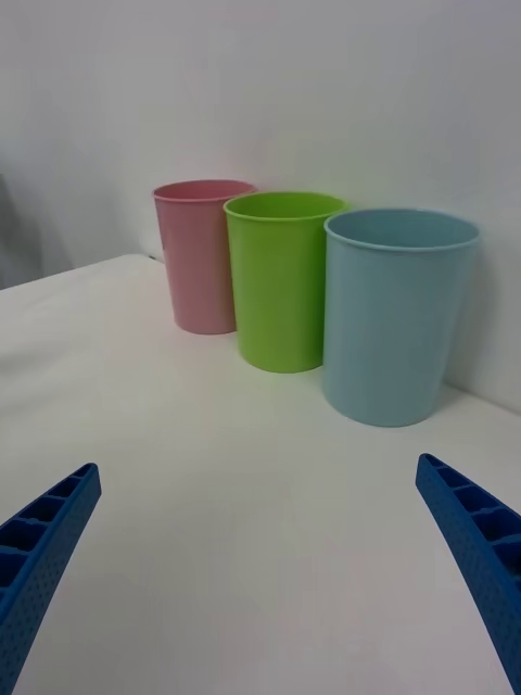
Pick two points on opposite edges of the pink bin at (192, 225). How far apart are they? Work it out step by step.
True size ≈ 26.1 cm
Opposite edges: (205, 180), (205, 333)
Apparent size = 333 − 180 = 153 px
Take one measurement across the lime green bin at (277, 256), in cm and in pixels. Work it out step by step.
True size ≈ 26.2 cm
Opposite edges: (286, 192), (286, 371)
Apparent size = 371 − 192 = 179 px
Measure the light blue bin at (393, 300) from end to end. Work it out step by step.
True size ≈ 26.1 cm
Opposite edges: (399, 425), (401, 210)
Apparent size = √((401 − 399)² + (425 − 210)²) = 215 px
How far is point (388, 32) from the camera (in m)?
0.467
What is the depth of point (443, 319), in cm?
44.7
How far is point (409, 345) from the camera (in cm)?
45.5
